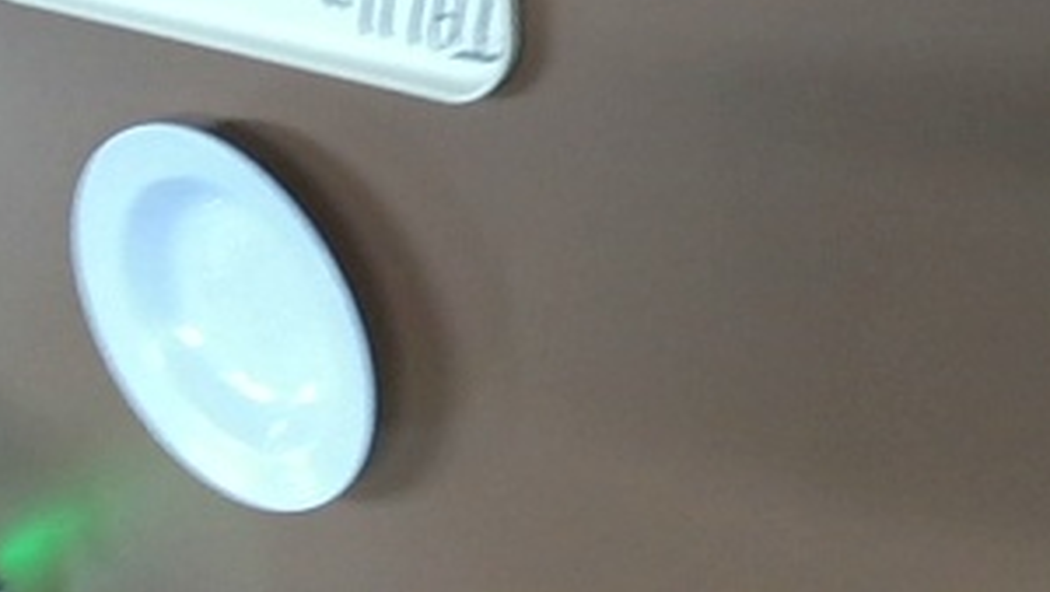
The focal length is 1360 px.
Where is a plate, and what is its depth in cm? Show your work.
Position in the image: (218, 303)
Edges: (131, 131), (317, 504)
Size in the image = sqrt((317 - 131)^2 + (504 - 131)^2) = 417 px
Physical size: about 21.5 cm
Depth = focal length * physical size / size in the image = 1360 * 21.5 / 417 = 70.1 cm
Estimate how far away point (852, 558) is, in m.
0.560
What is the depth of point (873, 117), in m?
0.488
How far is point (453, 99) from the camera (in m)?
0.590
